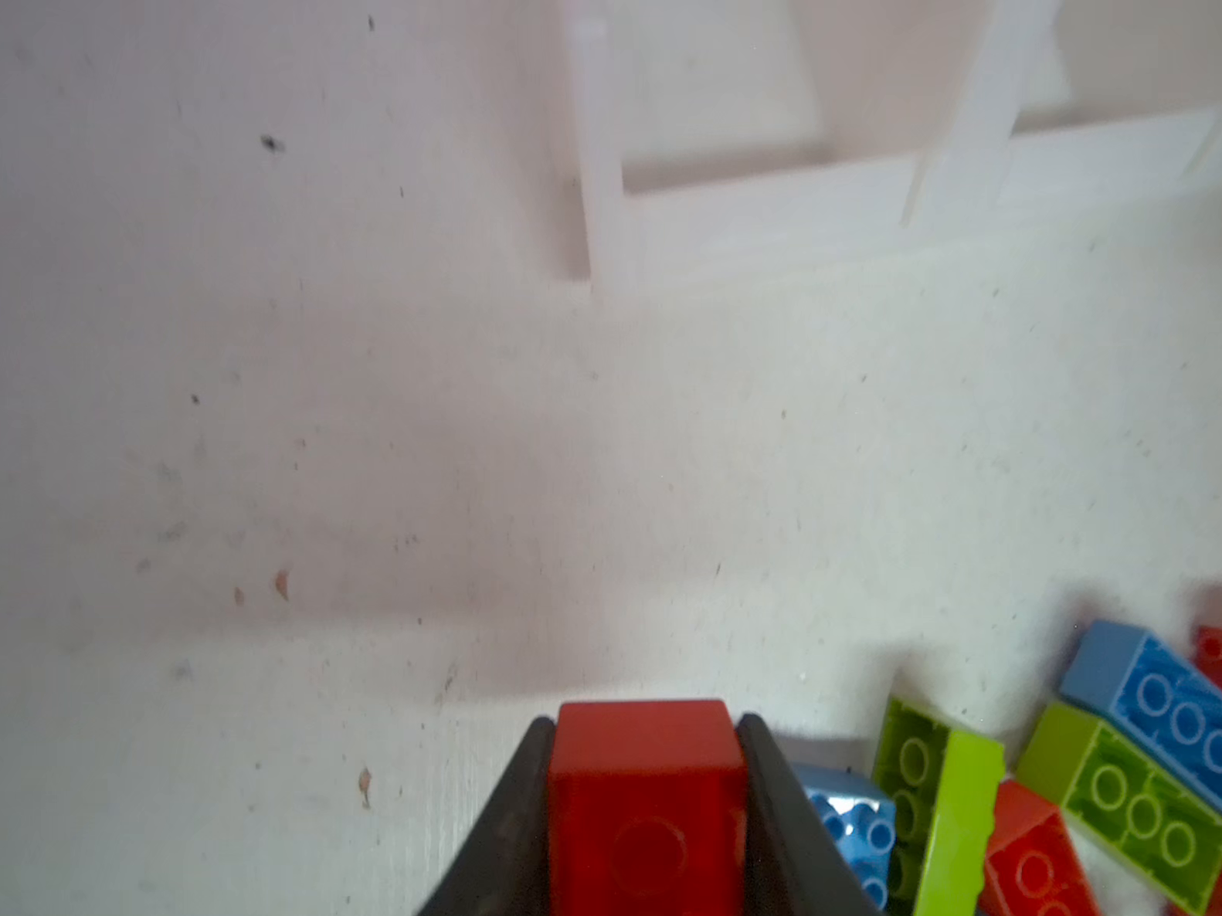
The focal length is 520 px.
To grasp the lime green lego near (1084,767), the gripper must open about 32 mm.
